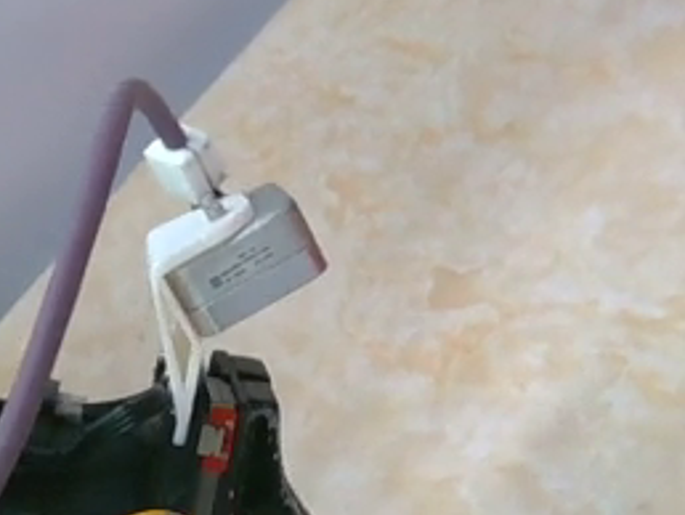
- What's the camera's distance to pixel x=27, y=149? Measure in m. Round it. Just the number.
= 0.80
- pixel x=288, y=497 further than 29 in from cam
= No
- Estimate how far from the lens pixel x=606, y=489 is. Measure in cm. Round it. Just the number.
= 46
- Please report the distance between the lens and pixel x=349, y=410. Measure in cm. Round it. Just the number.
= 55
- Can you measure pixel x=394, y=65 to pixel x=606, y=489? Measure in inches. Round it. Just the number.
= 14
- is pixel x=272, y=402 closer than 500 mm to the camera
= Yes
